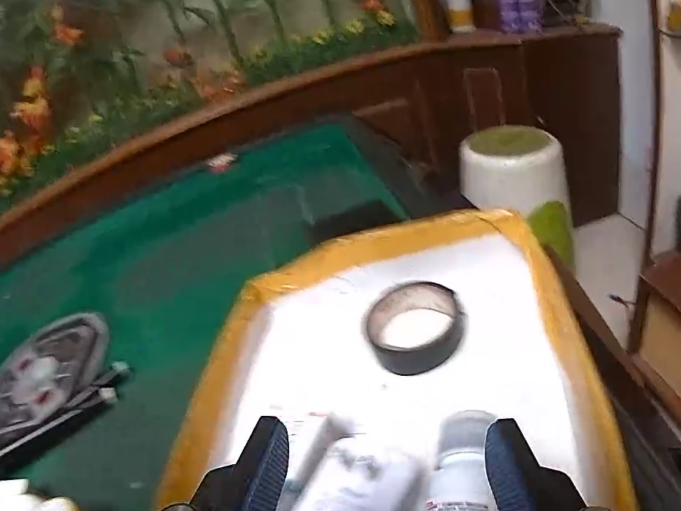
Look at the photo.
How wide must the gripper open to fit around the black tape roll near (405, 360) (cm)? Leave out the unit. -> 5.3
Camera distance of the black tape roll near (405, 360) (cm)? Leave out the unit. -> 24.3
